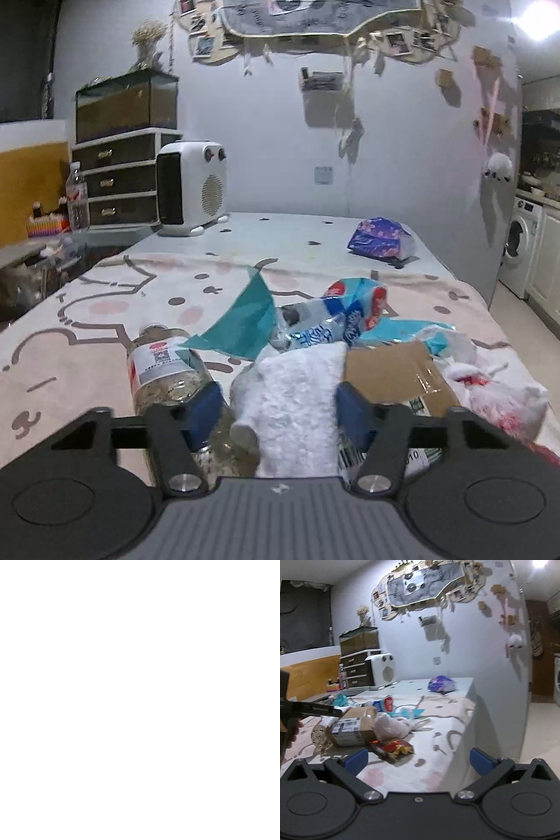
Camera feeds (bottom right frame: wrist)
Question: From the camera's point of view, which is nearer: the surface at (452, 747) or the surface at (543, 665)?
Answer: The surface at (452, 747).

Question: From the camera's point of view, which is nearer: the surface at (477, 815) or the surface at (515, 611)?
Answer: The surface at (477, 815).

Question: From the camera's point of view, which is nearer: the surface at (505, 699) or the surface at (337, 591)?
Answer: The surface at (505, 699).

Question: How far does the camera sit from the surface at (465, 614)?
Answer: 97 cm.

